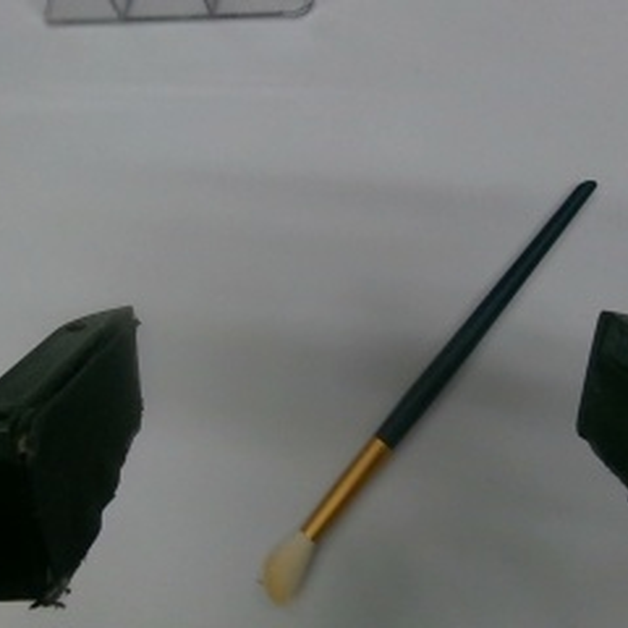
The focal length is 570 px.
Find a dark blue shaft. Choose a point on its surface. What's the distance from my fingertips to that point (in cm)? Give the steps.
Where the fingertips would meet: at (347, 346), depth: about 11.2 cm
Dark blue shaft: at (419, 396), depth: about 17.4 cm
Ahead = object depth - fingertip depth = 17.4 - 11.2 = 6.2 cm
Right of the fingertips: about 2.7 cm
Down from the fingertips: about 1.9 cm
Distance = sqrt(ahead^2 + right^2 + down^2) = sqrt(6.2^2 + 2.7^2 + 1.9^2) = 7.0 cm
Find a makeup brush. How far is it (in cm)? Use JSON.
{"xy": [289, 556], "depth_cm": 16.9}
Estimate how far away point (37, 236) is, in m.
0.22
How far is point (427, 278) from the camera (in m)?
0.19
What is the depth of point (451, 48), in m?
0.21
